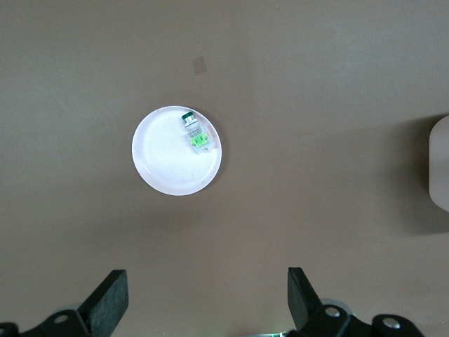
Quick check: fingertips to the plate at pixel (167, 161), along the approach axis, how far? 41.8cm
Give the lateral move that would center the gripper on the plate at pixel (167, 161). Left 11.6cm
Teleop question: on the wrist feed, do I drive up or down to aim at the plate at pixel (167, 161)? Up
